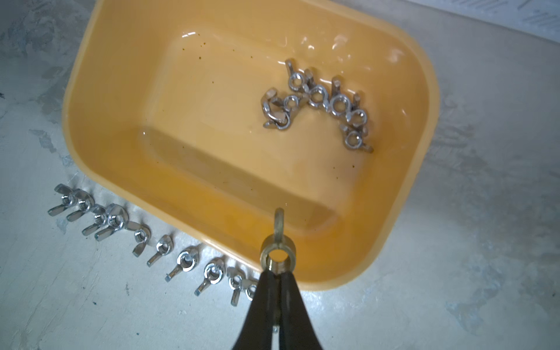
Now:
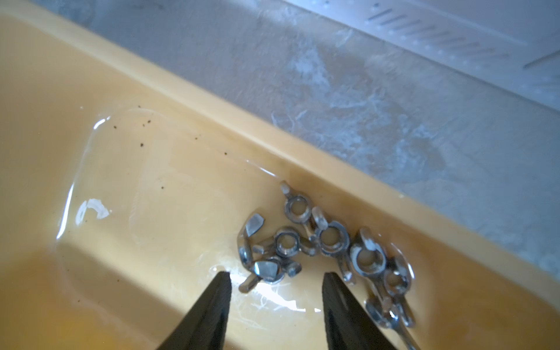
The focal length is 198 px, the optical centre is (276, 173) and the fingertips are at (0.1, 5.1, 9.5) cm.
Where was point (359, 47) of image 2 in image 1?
out of view
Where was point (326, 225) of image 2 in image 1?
[313, 87]
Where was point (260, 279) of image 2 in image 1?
[275, 122]
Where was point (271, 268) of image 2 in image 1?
[282, 115]
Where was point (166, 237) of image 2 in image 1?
[216, 113]
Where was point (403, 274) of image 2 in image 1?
[361, 111]
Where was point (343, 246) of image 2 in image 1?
[324, 100]
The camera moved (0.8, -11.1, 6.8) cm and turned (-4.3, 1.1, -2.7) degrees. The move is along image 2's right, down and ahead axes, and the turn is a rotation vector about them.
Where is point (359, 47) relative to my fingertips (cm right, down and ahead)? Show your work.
Match in image 1: out of view, so can't triangulate
Estimated depth ≈ 10.8 cm
Right of the camera ≈ 4.6 cm
Down from the camera ≈ -6.4 cm
Offset = (right, down, depth) - fingertips = (4.6, -6.4, 10.8) - (0.1, 5.1, 9.5) = (4.5, -11.5, 1.3) cm
Would closing now pinch that exact spot? no
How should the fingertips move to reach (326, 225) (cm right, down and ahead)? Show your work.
Match in image 1: (313, 87)
Lens distortion: small, but non-square pixels can throw off triangulation
Estimated depth ≈ 10.7 cm
Right of the camera ≈ 2.7 cm
Down from the camera ≈ 2.6 cm
Offset = (right, down, depth) - fingertips = (2.7, 2.6, 10.7) - (0.1, 5.1, 9.5) = (2.6, -2.5, 1.2) cm
Would closing now pinch that exact spot? no
